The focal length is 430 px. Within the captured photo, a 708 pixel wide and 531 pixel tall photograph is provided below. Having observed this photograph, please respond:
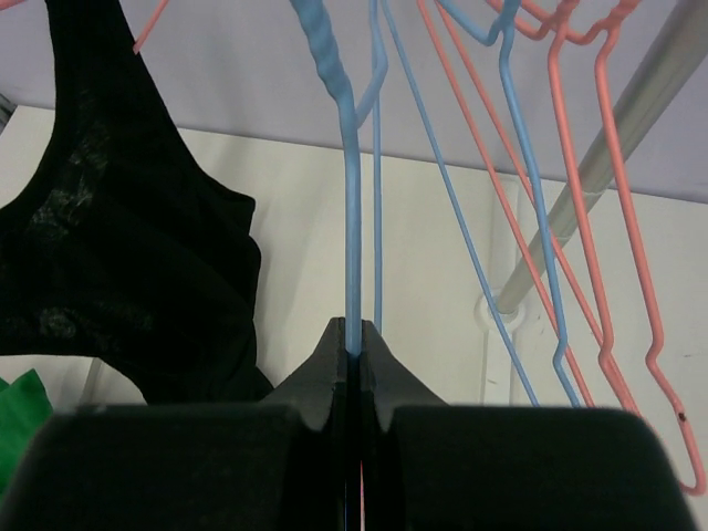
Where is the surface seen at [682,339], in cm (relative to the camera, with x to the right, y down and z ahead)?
(40.0, 8.5, 53.0)

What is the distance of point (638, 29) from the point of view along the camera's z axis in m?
0.390

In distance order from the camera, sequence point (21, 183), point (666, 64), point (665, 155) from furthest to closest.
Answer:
point (21, 183) → point (665, 155) → point (666, 64)

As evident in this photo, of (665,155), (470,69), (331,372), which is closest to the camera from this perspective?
(331,372)

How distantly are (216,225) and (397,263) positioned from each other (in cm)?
24.1

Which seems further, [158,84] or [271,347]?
[158,84]

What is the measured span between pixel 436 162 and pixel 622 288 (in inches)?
11.90

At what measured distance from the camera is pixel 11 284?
29.5cm

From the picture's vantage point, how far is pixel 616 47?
41.0 cm

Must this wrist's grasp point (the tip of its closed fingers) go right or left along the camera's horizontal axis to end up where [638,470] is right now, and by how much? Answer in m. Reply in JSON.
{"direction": "right", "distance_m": 0.022}

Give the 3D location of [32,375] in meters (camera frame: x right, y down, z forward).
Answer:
(-0.347, 0.112, 0.456)

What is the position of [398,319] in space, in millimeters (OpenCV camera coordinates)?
(52, 63, 562)

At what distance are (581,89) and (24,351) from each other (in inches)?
22.66

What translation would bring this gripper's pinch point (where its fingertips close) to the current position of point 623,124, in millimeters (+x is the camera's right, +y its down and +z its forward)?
(133, -92, 64)

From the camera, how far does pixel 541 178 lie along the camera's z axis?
62.1cm

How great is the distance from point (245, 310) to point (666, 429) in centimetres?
50.7

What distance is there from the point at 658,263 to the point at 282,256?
1.648ft

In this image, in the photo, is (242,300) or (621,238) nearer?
(242,300)

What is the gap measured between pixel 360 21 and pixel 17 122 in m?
0.634

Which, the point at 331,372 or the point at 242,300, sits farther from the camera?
the point at 242,300

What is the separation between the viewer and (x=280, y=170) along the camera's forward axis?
0.651m

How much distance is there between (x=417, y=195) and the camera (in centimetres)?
62.2

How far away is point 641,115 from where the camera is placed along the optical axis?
20.4 cm

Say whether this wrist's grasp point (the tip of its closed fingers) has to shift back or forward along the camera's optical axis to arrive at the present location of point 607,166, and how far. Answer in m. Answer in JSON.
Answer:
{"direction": "forward", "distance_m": 0.093}

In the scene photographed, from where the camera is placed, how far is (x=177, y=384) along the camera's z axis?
480 mm

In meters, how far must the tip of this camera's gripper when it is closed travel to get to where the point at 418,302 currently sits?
0.427

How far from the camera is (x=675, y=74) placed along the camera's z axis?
7.17 inches
